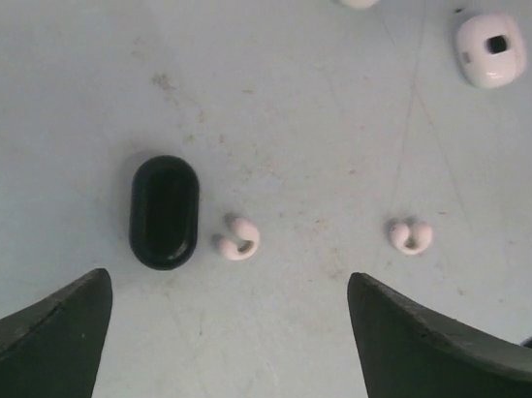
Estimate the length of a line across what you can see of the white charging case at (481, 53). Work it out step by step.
Physical size ≈ 4.4 cm
Edge pixels: (460, 61), (521, 39)
Size in the image = √((521 - 460)² + (61 - 39)²) = 65 px
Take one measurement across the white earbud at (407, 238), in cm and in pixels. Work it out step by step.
Physical size ≈ 2.9 cm
Edge pixels: (391, 239), (432, 237)
Size in the image = √((432 - 391)² + (239 - 237)²) = 41 px
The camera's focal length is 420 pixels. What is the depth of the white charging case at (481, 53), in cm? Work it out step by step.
Distance from the camera = focal length × physical size / size in the image = 420 × 4.4 / 65 = 28.4 cm
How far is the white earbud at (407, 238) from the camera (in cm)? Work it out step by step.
Distance from the camera = focal length × physical size / size in the image = 420 × 2.9 / 41 = 29.7 cm
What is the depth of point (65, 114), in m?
0.250
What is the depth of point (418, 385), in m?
0.094
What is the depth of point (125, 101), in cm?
25.8
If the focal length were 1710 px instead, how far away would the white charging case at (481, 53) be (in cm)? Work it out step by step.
Distance from the camera = focal length × physical size / size in the image = 1710 × 4.4 / 65 = 115.8 cm
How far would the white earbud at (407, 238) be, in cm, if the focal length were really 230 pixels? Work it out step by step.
Distance from the camera = focal length × physical size / size in the image = 230 × 2.9 / 41 = 16.3 cm
